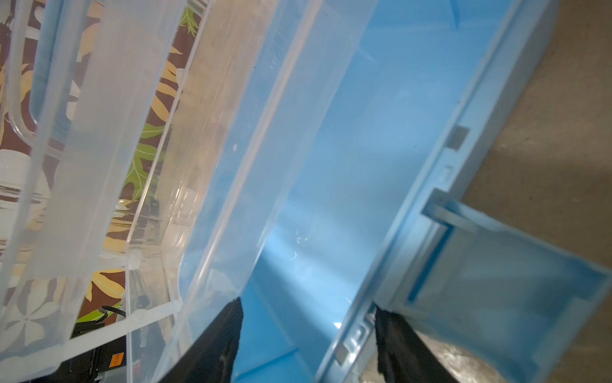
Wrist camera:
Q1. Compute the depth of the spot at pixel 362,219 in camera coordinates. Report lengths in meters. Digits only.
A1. 0.159

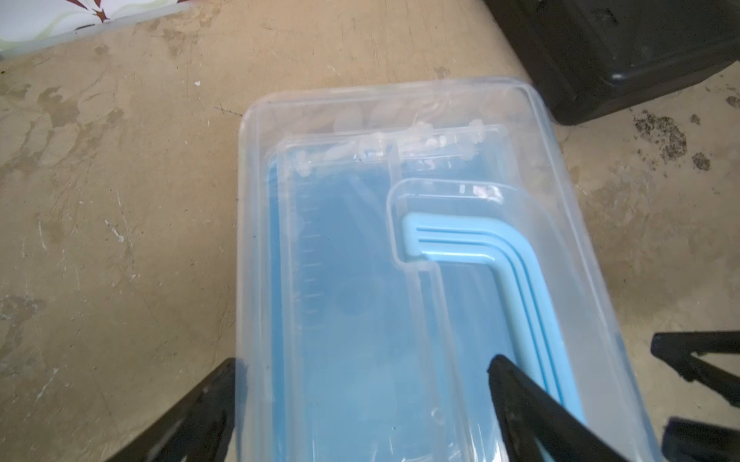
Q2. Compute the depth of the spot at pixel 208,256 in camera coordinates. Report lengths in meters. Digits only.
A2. 0.219

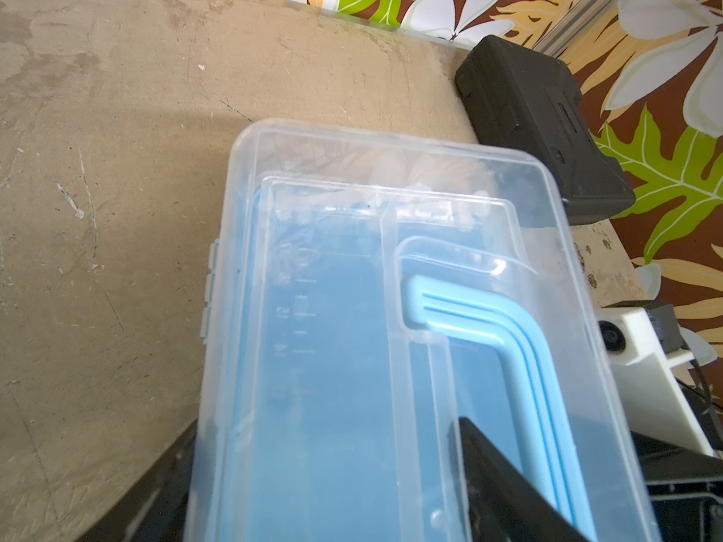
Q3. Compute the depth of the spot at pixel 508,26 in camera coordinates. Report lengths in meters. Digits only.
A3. 0.552

